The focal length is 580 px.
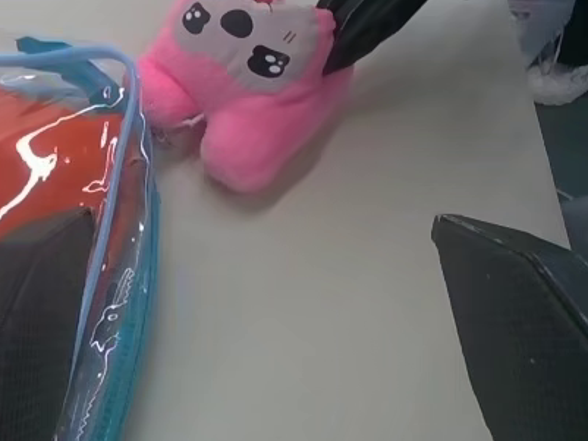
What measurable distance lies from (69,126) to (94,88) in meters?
0.031

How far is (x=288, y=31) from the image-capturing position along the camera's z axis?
0.776ft

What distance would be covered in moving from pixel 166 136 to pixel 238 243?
0.206 feet

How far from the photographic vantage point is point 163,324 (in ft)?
0.718

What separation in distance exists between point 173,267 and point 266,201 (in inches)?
1.95

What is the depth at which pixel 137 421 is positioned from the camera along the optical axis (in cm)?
20.0

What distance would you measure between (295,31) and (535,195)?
5.08 inches

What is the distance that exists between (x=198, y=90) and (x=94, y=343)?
0.117 m

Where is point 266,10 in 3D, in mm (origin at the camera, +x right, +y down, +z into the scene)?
(-12, -88, 238)

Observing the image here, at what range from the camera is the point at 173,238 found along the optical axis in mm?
236

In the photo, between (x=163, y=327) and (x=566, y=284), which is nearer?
(x=566, y=284)

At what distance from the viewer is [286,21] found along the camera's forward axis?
0.237m

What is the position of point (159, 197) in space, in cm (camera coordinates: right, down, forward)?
(-5.8, -1.0, 24.2)

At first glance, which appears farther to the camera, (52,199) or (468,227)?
(52,199)

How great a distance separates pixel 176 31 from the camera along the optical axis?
0.249m

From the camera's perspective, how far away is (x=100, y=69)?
0.266 meters

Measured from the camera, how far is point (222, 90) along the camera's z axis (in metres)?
0.246

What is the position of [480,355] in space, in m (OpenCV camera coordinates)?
(0.027, 0.020, 0.089)

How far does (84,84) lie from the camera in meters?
0.258

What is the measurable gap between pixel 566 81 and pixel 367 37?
1.048 meters

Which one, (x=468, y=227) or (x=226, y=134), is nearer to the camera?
(x=468, y=227)
